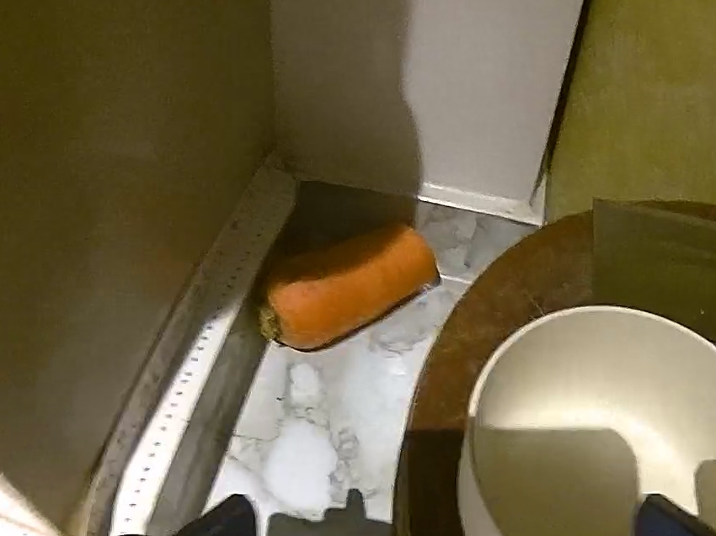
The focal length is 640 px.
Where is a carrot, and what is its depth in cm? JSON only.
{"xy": [325, 294], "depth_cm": 31.4}
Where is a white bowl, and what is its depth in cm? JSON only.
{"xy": [629, 395], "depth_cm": 22.8}
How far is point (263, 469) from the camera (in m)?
0.296
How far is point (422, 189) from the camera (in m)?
0.345
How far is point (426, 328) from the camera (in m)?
0.358
